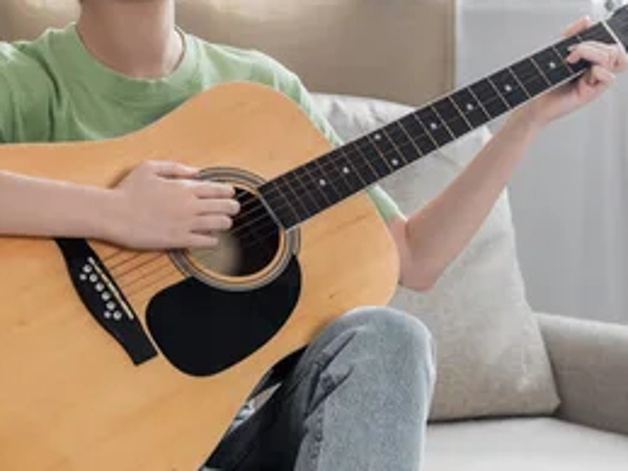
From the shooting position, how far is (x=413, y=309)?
92.6 inches

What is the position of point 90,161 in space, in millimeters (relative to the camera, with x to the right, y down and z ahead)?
(-227, -75, 1710)

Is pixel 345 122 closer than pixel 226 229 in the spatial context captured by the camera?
No

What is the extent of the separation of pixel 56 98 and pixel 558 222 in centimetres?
139

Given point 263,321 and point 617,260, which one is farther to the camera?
point 617,260

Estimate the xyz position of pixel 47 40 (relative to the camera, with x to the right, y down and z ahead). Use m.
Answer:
(-0.29, -0.22, 1.85)

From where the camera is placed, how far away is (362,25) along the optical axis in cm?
289

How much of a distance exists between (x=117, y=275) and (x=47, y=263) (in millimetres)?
69

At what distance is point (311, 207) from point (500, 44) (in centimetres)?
129

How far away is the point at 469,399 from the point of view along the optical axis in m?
2.35

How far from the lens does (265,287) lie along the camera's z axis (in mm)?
1691

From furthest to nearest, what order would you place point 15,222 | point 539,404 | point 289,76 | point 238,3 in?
point 238,3
point 539,404
point 289,76
point 15,222

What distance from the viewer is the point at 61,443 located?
5.04ft

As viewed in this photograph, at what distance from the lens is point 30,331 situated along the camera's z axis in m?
1.59

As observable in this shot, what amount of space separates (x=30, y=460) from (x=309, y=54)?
1474mm

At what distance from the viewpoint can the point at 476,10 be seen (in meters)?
2.96

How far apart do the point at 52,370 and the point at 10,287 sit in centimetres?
10

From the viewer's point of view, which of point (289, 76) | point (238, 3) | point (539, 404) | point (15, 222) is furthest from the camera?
point (238, 3)

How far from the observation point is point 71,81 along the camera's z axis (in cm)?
182

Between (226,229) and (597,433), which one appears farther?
(597,433)

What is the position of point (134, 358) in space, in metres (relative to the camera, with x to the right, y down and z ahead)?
(-0.17, 0.12, 1.60)

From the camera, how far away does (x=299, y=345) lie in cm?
167

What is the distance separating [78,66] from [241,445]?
45 centimetres
